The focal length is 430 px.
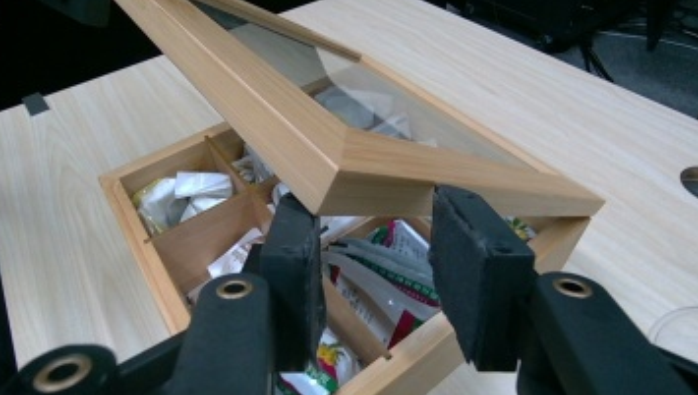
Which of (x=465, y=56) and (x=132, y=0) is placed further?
(x=465, y=56)

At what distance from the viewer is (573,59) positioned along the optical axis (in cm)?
168.5

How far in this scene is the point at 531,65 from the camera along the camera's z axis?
20.06 inches

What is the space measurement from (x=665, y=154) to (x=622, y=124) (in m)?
0.049

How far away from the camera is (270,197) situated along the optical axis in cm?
29.1

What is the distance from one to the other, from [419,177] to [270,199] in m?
0.204

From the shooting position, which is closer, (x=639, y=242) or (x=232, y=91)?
(x=232, y=91)

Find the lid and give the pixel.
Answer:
(415, 164)

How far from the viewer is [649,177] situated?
1.245ft

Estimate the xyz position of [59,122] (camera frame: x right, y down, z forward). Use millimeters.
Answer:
(-323, -84, 464)

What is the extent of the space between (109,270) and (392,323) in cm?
23.4

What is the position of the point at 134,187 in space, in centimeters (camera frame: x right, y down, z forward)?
(-15.4, -0.7, 30.3)

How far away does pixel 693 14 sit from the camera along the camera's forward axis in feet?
6.139

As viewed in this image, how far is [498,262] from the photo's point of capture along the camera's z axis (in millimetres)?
70

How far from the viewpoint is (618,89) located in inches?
18.58

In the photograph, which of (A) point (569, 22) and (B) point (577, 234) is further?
(A) point (569, 22)

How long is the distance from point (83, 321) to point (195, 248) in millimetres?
106

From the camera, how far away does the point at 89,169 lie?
409 mm
